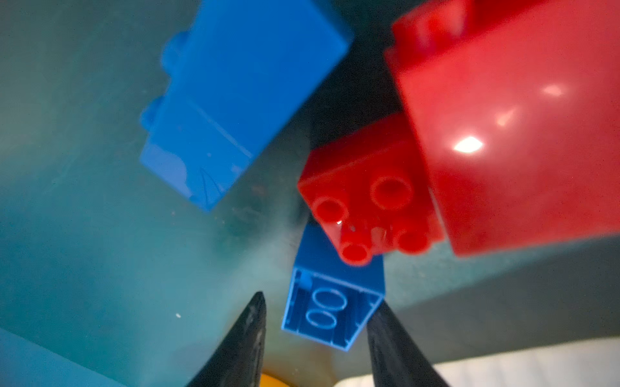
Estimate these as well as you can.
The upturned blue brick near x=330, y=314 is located 1.5 cm from the end effector's fingertips.
